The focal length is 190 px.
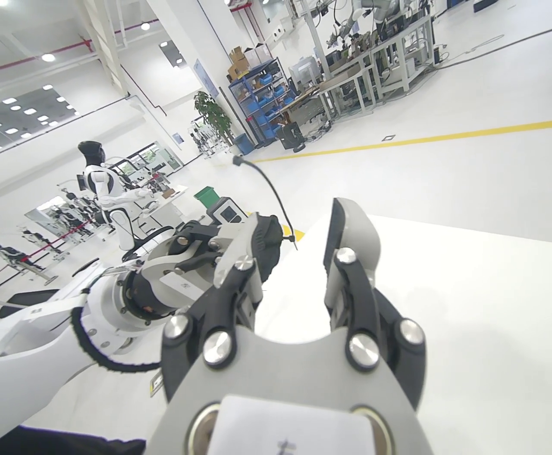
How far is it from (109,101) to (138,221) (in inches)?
210.34

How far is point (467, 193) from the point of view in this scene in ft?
3.962

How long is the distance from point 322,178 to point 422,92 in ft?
6.971

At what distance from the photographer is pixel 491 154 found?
134.5cm

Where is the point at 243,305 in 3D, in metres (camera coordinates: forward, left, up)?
(0.074, 0.019, -0.036)

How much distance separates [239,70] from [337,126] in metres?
2.616

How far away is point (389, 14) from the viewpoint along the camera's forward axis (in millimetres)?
2754

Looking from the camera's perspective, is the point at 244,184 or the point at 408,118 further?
the point at 244,184

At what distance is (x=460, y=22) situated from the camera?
4.219 meters

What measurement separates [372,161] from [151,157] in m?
6.299

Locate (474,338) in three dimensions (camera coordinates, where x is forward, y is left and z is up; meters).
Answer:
(0.235, -0.223, -0.154)

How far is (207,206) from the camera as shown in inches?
96.99

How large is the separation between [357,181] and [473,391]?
1.823m

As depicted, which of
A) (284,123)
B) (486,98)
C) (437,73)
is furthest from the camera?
(284,123)

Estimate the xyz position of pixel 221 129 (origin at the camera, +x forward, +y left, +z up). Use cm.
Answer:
(509.7, 188.4, 222.4)

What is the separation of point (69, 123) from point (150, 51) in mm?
2864

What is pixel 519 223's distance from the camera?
3.110 ft

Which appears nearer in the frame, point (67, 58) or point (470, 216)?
point (470, 216)

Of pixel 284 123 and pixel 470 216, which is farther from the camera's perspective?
pixel 284 123

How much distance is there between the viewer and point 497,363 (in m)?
0.210

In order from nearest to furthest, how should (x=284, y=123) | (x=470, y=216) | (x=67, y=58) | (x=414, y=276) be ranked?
(x=414, y=276) → (x=470, y=216) → (x=284, y=123) → (x=67, y=58)

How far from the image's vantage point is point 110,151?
17.519 feet

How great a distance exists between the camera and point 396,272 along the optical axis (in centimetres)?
34.0
